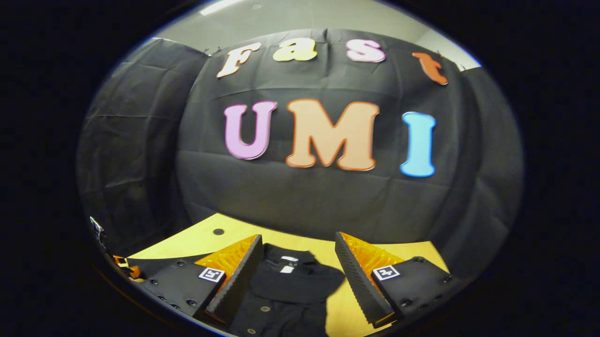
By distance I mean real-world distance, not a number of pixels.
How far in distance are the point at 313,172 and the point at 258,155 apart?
0.275 m

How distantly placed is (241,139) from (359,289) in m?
0.802

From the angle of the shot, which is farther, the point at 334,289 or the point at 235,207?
the point at 235,207

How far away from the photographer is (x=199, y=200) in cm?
85.1

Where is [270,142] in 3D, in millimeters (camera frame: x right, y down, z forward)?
(-117, -215, 682)

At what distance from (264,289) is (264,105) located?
841 millimetres

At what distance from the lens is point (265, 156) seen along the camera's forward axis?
2.284 ft

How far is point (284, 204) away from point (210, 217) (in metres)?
0.417

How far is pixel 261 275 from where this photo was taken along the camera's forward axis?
379mm

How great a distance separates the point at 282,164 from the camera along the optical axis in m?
0.678

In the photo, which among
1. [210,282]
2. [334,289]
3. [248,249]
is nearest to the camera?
[210,282]

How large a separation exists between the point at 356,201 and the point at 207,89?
1207mm

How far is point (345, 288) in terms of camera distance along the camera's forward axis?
0.347 m

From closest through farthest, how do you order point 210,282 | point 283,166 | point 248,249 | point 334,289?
1. point 210,282
2. point 248,249
3. point 334,289
4. point 283,166

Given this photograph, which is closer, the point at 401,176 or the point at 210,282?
the point at 210,282

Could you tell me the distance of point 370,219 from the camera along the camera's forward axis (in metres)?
0.641

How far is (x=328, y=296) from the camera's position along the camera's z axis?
0.318 metres

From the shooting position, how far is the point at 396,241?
63.8 cm

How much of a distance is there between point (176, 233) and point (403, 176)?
1.553 metres

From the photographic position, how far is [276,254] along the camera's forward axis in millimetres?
504

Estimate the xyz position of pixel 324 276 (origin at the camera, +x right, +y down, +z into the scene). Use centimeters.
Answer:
(8.9, 33.6, 39.7)

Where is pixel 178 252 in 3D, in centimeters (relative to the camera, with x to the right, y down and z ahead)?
(-43.4, 29.2, 38.4)

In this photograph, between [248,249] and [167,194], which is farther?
[167,194]
